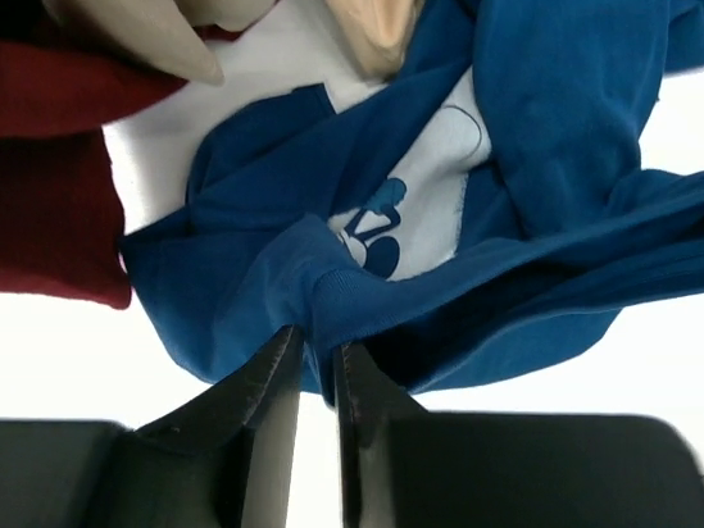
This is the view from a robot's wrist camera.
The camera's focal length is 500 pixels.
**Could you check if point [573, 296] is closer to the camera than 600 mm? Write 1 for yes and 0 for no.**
1

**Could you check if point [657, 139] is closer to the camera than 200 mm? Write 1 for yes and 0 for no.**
0

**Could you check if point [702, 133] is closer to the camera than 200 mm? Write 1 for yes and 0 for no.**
0

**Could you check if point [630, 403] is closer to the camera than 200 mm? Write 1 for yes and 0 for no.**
0

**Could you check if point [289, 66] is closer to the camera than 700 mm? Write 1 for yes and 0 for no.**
1

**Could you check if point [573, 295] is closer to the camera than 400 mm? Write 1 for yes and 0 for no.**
1

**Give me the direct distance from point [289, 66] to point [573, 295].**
190 mm.

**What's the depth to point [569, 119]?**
256 mm.

